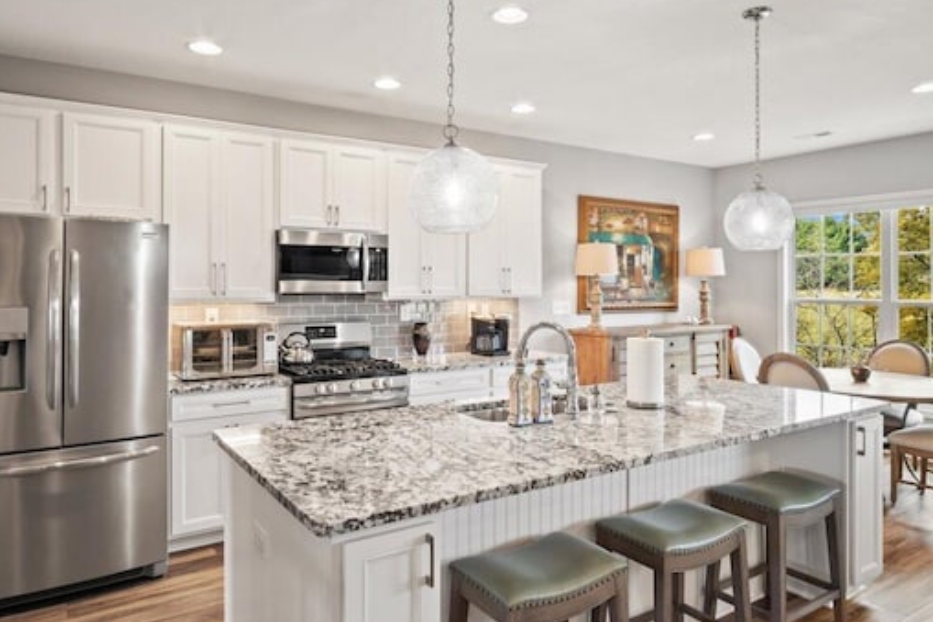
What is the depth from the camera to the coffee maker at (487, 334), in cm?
500.4
